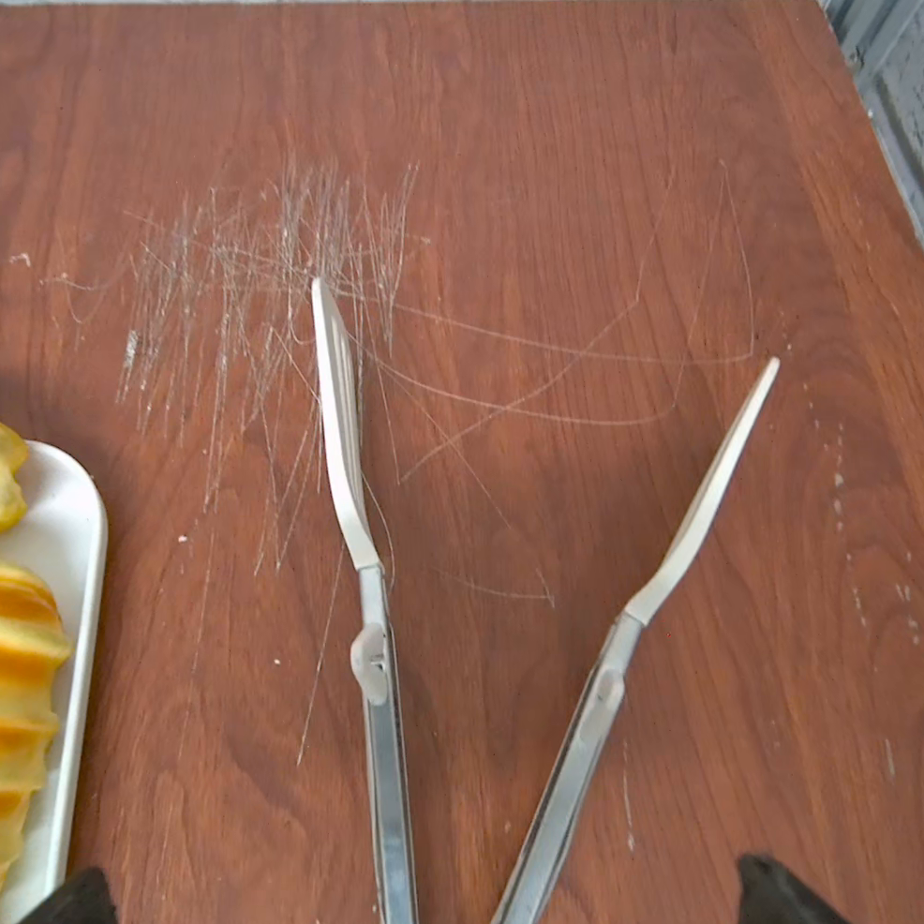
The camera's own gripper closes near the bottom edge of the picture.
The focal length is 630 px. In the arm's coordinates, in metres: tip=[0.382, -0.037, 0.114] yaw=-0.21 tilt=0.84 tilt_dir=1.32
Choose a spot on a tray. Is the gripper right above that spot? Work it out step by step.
Tray: pixel (64, 496)
Going straight down, the gripper lands at: (418, 858)
Gap right in the image: about -0.120 m
Gap up in the image: about 0.103 m
Image right, in the arm's axes = (cos(yaw), sin(yaw)) = (cos(-0.21), sin(-0.21)) = (0.978, -0.208)
Image up, in the arm's axes = (-sin(yaw), cos(yaw)) = (0.208, 0.978)
Move = gap right * image right + gap up * image up = -0.120 * (0.978, -0.208) + 0.103 * (0.208, 0.978) = (-0.096, 0.126) m
New position = tip + move = (0.382, -0.037) + (-0.096, 0.126) = (0.286, 0.089) m
Length of the move = sqrt((-0.096)^2 + 0.126^2) = 0.158 m
Lined up (within 0.02 m)? 0.158 >= 0.02, so no
